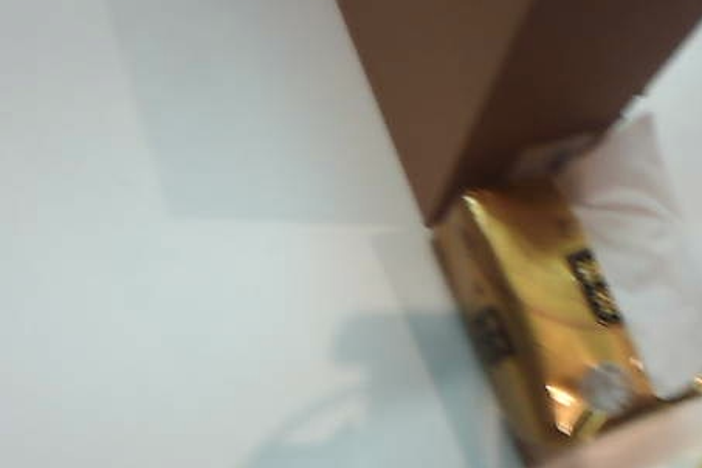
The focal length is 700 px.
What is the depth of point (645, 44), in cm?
28.0
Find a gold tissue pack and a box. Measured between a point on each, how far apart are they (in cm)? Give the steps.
Gold tissue pack: pixel (549, 330), depth ≈ 32.0 cm
Box: pixel (498, 51), depth ≈ 25.3 cm
Offset in the image plane ≈ 10.5 cm
Depth offset = 32.0 − 25.3 = 6.7 cm
Straight-line distance = √(offset in the image plane² + depth offset²) = √(10.5² + 6.7²) = 12.5 cm
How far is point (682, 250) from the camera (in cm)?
35.2
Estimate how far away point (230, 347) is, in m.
0.338
